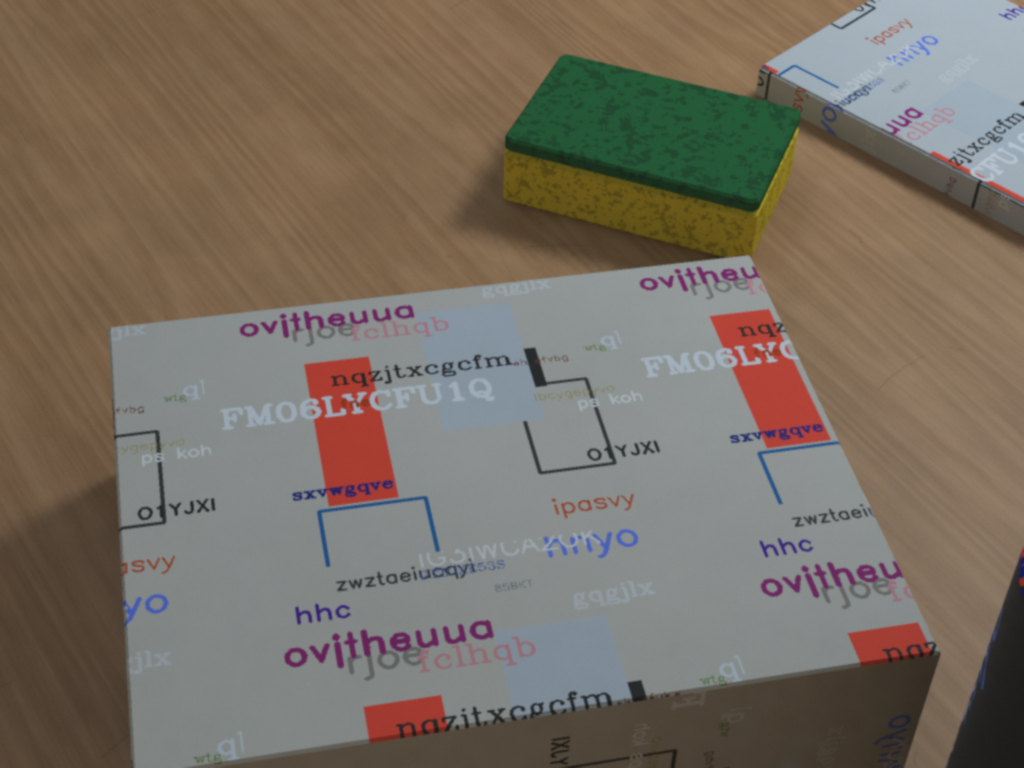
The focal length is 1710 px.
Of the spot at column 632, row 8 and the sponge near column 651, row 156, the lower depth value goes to the sponge near column 651, row 156.
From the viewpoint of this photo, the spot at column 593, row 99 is 67.3 cm away.
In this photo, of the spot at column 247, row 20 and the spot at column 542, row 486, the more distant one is the spot at column 247, row 20.
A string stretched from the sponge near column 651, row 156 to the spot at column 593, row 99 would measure 4.2 cm.
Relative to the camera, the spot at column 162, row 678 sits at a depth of 42.9 cm.
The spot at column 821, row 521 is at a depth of 47.3 cm.
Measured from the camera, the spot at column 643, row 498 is 47.8 cm away.
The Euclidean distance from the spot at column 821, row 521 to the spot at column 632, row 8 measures 37.4 cm.
